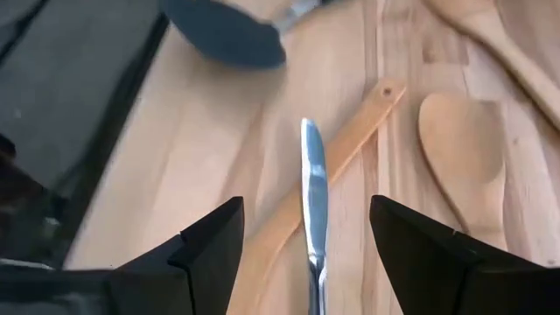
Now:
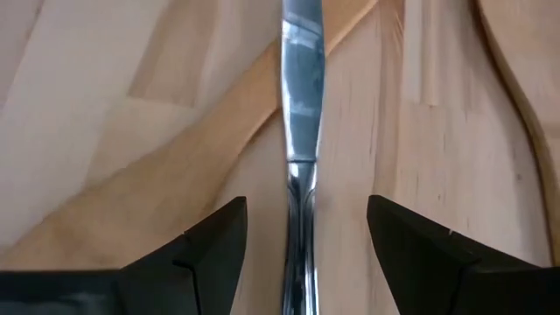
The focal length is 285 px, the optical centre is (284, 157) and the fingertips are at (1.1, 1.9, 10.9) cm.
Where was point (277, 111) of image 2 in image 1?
[302, 222]
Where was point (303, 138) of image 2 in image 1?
[317, 238]
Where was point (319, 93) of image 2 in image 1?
[325, 208]
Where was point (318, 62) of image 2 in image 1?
[324, 187]
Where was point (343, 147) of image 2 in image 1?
[342, 247]
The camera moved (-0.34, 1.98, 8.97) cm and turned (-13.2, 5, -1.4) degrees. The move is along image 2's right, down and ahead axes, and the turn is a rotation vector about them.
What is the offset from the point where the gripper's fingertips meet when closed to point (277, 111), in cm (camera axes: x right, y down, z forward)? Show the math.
Same point in image 1: (302, 222)
Lens distortion: small
Corrected for the turn = (302, 222) rotated by (13.2, -5, 1.4) degrees = (276, 155)
Disparity in y = 155 − 111 = 44 px
Pixels from centre = 155 − 157 = -2 px
Depth = (focal length × move down − pixels from centre × move ahead) / disparity = (285 × 1.98 − (-2) × 8.97) / 44 = (564.3 − (-17.94)) / 44 = 582.24 / 44 = 13.2 cm
Right of the camera = (x − centre x) × depth / focal length = (277 − 284) × 13.2 / 285 = -0.3 cm
Down from the camera = (y − centre y) × depth / focal length = (111 − 157) × 13.2 / 285 = -2.1 cm
Offset = (right, down, depth) − fingertips = (-0.3, -2.1, 13.2) − (1.1, 1.9, 10.9) = (-1.4, -4.0, 2.3) cm
Between the fingers? no
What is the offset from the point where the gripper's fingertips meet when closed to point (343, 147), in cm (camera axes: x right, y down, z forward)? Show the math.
Same point in image 1: (342, 247)
Lens distortion: small
Corrected for the turn = (342, 247) rotated by (13.2, -5, 1.4) degrees = (313, 179)
Disparity in y = 179 − 147 = 32 px
Pixels from centre = 179 − 157 = 22 px
Depth = (focal length × move down − pixels from centre × move ahead) / disparity = (285 × 1.98 − 22 × 8.97) / 32 = (564.3 − 197.34) / 32 = 366.96 / 32 = 11.5 cm
Right of the camera = (x − centre x) × depth / focal length = (343 − 284) × 11.5 / 285 = 2.4 cm
Down from the camera = (y − centre y) × depth / focal length = (147 − 157) × 11.5 / 285 = -0.4 cm
Offset = (right, down, depth) − fingertips = (2.4, -0.4, 11.5) − (1.1, 1.9, 10.9) = (1.3, -2.3, 0.6) cm
Between the fingers? no
